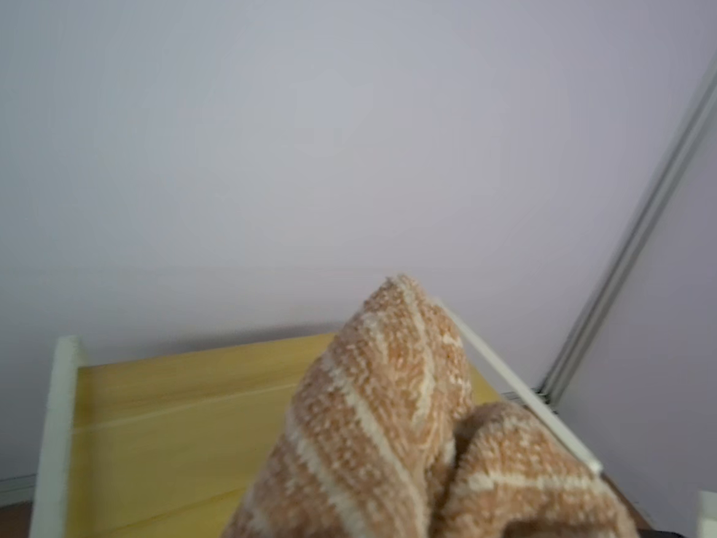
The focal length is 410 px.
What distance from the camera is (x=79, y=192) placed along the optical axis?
45.9cm

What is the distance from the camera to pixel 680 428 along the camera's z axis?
2.047 feet

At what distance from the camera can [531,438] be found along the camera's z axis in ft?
0.233

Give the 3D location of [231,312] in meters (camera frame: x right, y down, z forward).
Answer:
(-0.167, 0.058, 0.568)

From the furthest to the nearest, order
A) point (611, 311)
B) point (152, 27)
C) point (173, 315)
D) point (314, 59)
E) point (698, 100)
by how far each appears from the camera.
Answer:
1. point (611, 311)
2. point (698, 100)
3. point (173, 315)
4. point (314, 59)
5. point (152, 27)

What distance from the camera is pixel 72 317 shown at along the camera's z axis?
51.0cm

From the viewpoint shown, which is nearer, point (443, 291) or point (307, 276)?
point (307, 276)

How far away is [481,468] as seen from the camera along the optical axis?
6.9cm

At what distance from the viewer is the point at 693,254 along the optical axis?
617mm

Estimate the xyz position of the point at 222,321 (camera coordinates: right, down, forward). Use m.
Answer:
(-0.181, 0.070, 0.570)

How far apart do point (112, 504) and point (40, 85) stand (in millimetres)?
370

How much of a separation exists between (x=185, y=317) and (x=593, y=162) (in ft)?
2.038

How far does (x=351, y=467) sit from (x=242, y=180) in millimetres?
470

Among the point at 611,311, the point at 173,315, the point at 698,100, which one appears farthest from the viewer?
the point at 611,311

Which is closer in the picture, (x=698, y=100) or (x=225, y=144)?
(x=225, y=144)

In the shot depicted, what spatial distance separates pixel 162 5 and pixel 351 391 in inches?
17.59

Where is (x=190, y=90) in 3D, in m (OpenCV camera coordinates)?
(-0.163, -0.162, 0.445)

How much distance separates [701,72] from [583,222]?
0.813 feet

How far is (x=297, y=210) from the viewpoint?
1.745 feet

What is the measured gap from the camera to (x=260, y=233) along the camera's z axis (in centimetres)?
53.1

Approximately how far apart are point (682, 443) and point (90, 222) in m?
0.897

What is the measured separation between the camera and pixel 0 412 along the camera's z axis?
1.766ft
